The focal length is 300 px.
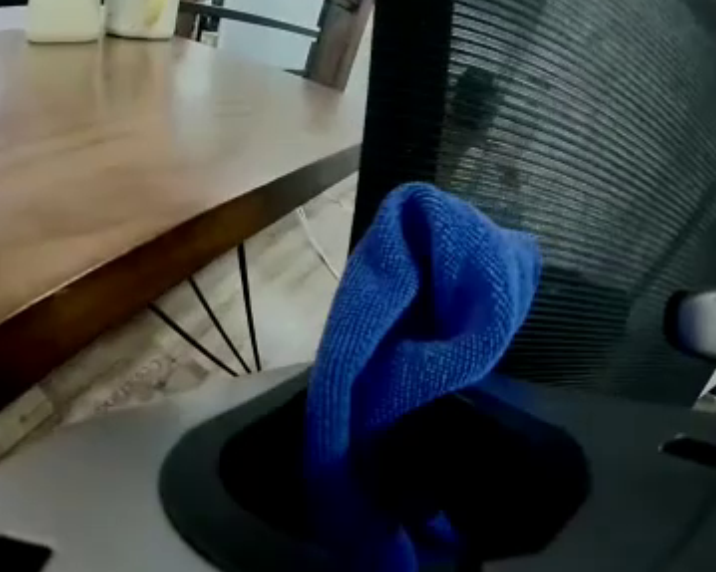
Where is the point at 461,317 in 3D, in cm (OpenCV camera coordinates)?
(2.8, 0.9, 8.2)

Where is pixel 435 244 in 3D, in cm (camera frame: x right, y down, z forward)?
(2.1, -1.1, 7.9)

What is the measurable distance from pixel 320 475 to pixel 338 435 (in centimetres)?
1.4

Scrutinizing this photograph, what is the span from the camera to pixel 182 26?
1478 mm

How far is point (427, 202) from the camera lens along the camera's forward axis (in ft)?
0.258

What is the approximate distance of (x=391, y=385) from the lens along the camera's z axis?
8.0cm

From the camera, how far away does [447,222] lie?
0.079 meters

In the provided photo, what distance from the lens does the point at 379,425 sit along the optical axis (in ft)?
0.261

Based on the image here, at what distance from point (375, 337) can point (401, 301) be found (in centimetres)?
1.1

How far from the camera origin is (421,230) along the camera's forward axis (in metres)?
0.080

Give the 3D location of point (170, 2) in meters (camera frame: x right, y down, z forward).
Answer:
(-0.292, -0.402, 0.281)

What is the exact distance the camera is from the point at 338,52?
4.017 ft

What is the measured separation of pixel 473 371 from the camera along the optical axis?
0.076m

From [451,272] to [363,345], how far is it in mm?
31

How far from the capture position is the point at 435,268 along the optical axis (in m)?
0.080

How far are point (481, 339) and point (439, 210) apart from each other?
3.6cm
